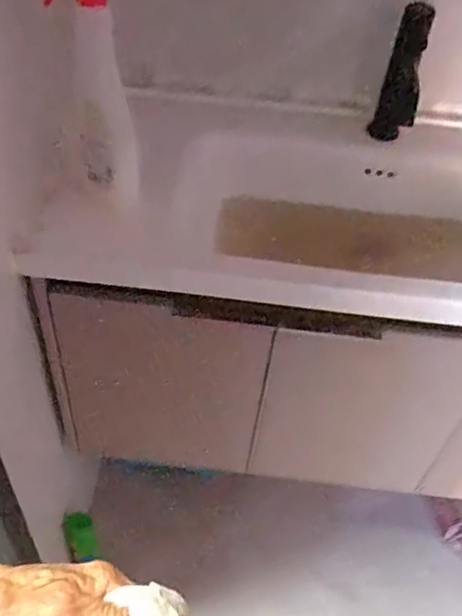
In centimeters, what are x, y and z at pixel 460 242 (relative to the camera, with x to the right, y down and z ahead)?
(36.5, -9.7, 101.2)

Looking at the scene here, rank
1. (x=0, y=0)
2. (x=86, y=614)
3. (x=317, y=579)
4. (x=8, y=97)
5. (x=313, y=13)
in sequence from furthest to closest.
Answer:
1. (x=317, y=579)
2. (x=313, y=13)
3. (x=8, y=97)
4. (x=0, y=0)
5. (x=86, y=614)

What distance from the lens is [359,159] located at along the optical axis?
107.1cm

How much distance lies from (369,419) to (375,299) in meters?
0.259

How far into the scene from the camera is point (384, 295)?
2.579 ft

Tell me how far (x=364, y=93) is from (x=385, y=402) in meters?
0.502

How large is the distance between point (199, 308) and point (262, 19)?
503mm

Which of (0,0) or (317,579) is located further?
(317,579)

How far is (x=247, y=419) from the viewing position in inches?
37.96

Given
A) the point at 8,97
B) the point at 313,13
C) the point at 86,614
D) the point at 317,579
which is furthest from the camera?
the point at 317,579

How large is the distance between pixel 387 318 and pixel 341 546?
84.5cm

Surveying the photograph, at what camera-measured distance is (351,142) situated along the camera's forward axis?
1.080 meters

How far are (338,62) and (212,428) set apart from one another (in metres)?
0.620

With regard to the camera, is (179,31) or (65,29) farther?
(179,31)

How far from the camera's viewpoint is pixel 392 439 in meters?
0.998

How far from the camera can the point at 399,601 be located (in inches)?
52.39

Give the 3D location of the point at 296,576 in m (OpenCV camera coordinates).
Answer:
(0.157, 0.641, 1.370)

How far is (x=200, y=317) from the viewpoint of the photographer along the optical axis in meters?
0.829

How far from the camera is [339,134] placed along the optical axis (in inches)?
42.59

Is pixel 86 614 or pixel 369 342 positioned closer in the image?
pixel 86 614

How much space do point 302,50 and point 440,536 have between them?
111.6 centimetres

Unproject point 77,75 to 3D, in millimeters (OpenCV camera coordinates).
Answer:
(-194, -285, 819)

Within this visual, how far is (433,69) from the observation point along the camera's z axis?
3.500 feet
